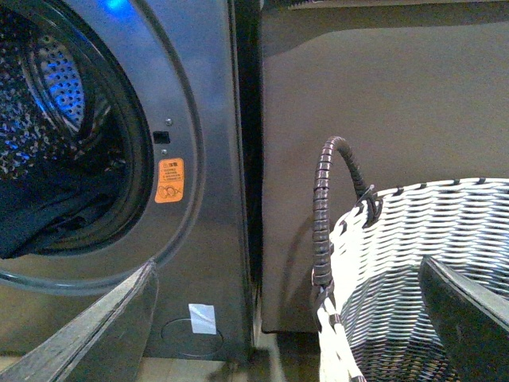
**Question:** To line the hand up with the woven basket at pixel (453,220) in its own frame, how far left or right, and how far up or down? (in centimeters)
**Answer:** right: 22.4 cm / down: 14.1 cm

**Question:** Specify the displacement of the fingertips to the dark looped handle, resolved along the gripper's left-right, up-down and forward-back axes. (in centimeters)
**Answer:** right: 3.4 cm / down: 7.3 cm / forward: 7.2 cm

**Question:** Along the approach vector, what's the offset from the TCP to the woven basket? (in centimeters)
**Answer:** ~22.8 cm

